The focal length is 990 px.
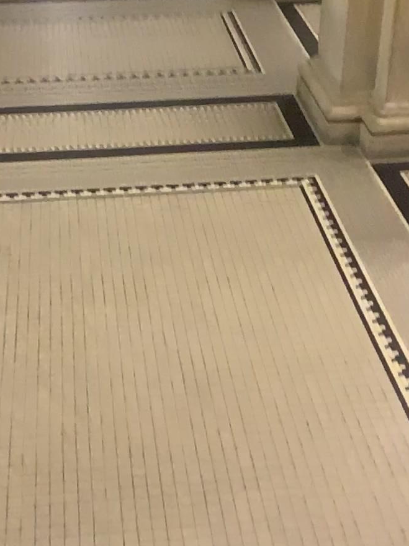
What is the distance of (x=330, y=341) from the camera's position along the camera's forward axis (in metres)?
3.89

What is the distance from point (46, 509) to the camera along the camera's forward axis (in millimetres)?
3161

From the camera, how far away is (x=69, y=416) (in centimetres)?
352

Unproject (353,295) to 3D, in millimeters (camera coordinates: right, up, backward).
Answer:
(613, -88, -4136)

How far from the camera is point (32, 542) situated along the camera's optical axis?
306 centimetres

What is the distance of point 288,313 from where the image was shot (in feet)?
13.2

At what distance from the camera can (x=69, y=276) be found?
4221mm

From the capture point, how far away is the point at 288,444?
135 inches

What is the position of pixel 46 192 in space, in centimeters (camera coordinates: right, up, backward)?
(-76, 38, -474)

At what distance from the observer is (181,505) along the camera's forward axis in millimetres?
3194

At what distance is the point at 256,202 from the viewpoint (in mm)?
4766
